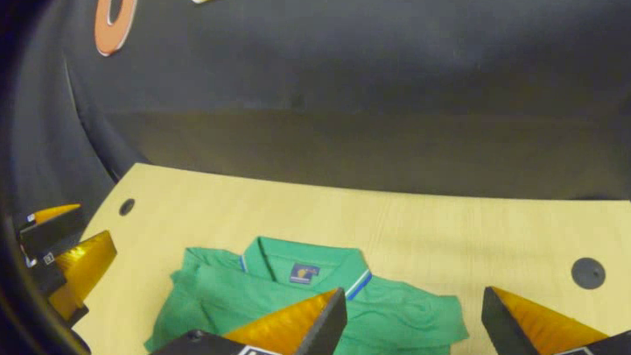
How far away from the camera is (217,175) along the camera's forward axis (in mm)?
543

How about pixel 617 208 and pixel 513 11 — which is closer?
pixel 513 11

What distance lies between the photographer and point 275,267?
14.07 inches

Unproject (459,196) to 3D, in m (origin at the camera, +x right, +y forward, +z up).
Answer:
(0.213, 0.373, -0.034)

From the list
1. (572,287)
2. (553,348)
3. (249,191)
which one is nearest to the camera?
(553,348)

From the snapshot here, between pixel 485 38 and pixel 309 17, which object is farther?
pixel 309 17

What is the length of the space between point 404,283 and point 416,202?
0.14 metres

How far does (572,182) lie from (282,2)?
1.478 feet

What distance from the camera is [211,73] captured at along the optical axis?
337 millimetres

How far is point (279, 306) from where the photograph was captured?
303mm

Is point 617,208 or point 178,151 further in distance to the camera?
point 178,151

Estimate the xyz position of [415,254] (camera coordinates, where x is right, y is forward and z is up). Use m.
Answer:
(0.121, 0.324, -0.113)

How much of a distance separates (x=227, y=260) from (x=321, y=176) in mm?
206

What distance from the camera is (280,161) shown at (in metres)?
0.43

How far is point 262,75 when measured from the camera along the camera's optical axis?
1.003ft

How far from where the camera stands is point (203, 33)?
299 mm

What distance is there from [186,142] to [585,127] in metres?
0.60

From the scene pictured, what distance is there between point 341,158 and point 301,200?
0.12 meters

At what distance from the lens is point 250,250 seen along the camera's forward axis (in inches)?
14.78

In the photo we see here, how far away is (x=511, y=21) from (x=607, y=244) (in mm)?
377

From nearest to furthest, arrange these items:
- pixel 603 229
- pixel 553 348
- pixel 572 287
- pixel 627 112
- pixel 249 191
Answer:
pixel 553 348 → pixel 627 112 → pixel 572 287 → pixel 603 229 → pixel 249 191

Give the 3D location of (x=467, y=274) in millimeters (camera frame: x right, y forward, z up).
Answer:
(174, 280, -137)

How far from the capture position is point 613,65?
0.12 metres
